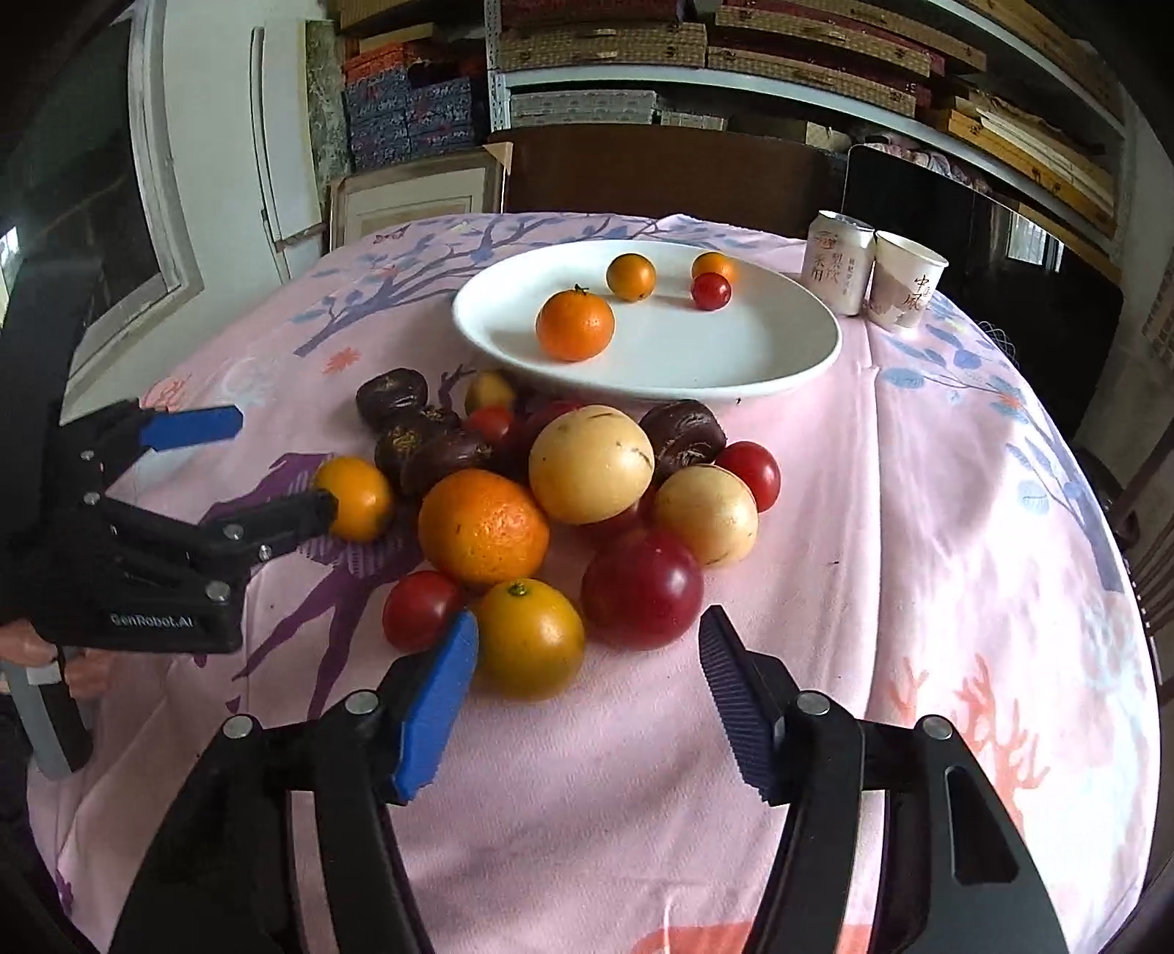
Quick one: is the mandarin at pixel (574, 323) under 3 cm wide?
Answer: No
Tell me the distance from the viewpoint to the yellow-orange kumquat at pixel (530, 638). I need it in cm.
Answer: 12.0 cm or so.
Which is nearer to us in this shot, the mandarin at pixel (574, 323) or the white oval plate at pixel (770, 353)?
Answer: That's the mandarin.
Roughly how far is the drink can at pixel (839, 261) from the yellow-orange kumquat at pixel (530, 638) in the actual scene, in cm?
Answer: My estimate is 38.0 cm.
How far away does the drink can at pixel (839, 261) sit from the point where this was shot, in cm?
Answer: About 30.4 cm.
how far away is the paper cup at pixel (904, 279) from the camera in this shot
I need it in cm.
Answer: Roughly 28.2 cm.
